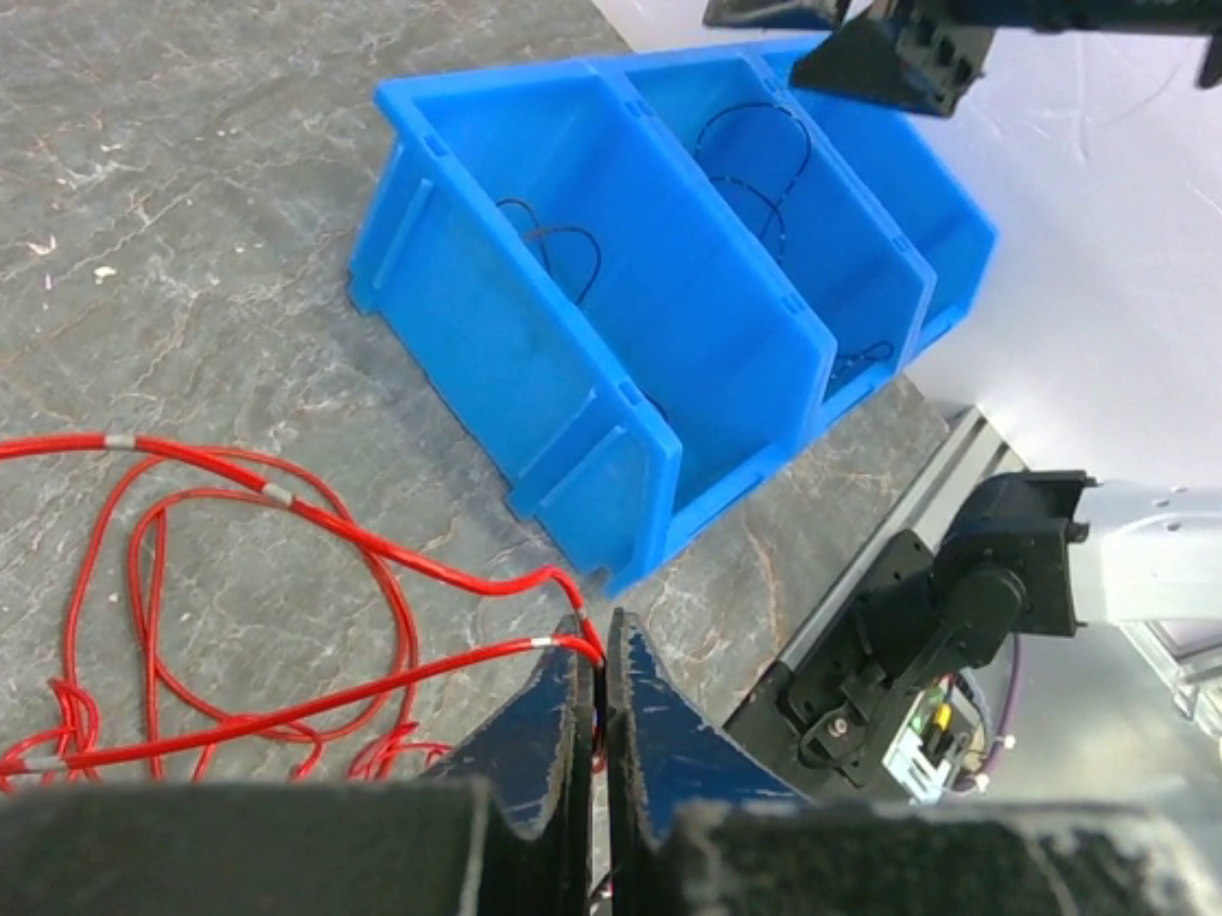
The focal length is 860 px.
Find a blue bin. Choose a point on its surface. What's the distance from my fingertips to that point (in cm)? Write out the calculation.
Where the fingertips would meet: at (601, 639), depth ≈ 14.9 cm
Blue bin: at (637, 318), depth ≈ 50.4 cm
Ahead = object depth − fingertip depth = 50.4 − 14.9 = 35.5 cm
Right of the fingertips ≈ 1.6 cm
Down from the fingertips ≈ -14.2 cm
Total distance = √(ahead² + right² + down²) = √(35.5² + 1.6² + (-14.2)²) = 38.3 cm
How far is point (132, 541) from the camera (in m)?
0.333
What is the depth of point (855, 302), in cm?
58.0
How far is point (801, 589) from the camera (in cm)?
52.9
